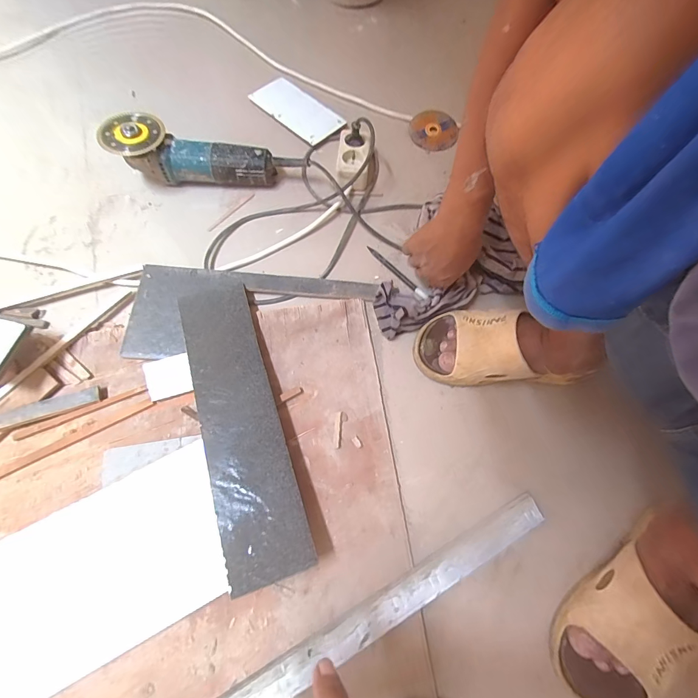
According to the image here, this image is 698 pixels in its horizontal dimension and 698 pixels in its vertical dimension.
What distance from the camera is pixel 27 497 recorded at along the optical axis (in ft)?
1.436

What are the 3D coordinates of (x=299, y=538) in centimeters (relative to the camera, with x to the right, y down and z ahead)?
(-5.5, 21.0, 40.1)

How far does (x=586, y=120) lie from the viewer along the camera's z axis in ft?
0.642

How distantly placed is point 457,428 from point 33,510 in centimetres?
54.3

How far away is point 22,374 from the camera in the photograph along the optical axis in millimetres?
484

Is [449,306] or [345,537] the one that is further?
[449,306]

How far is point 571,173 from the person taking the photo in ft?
0.713

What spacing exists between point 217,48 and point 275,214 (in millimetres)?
554

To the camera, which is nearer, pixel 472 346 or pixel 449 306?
pixel 472 346

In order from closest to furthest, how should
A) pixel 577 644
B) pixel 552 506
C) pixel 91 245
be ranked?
pixel 577 644
pixel 552 506
pixel 91 245

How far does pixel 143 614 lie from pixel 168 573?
0.139 ft

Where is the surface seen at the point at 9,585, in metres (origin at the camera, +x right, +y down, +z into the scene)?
(-0.371, 0.258, 0.394)

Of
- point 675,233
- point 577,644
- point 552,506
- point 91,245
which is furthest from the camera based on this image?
point 91,245

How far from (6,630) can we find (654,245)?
65.0 cm

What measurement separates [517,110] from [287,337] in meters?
0.393

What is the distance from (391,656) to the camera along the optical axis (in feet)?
1.322

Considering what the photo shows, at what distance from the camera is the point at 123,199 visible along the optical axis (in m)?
0.621

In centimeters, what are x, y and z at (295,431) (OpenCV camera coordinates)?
(-7.3, 11.3, 49.1)

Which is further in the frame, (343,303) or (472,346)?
(343,303)

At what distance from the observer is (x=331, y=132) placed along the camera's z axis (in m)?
0.708

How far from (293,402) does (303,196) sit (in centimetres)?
37.6

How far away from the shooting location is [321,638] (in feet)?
1.288

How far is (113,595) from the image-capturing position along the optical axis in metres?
0.401
